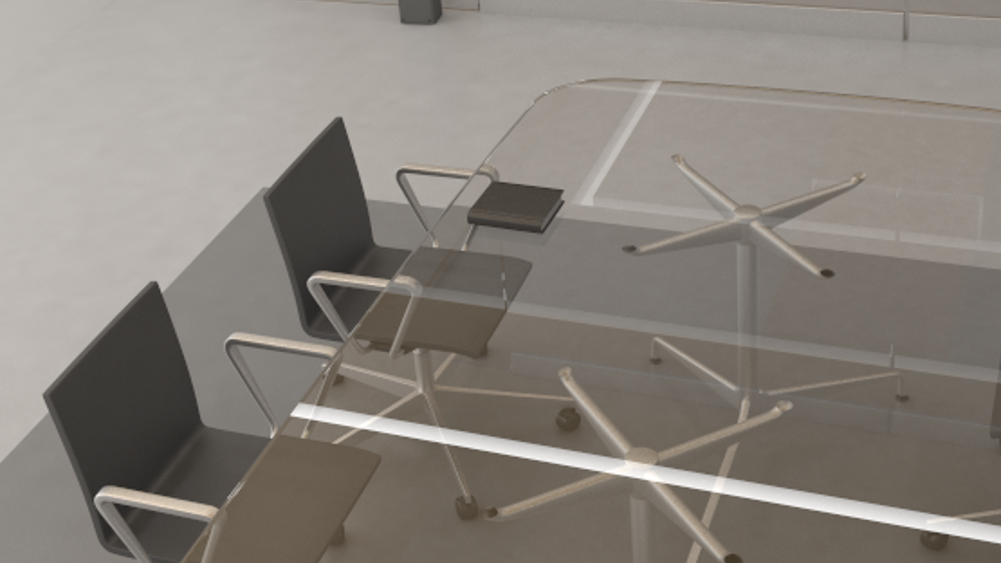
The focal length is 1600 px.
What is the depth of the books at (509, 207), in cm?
371.0
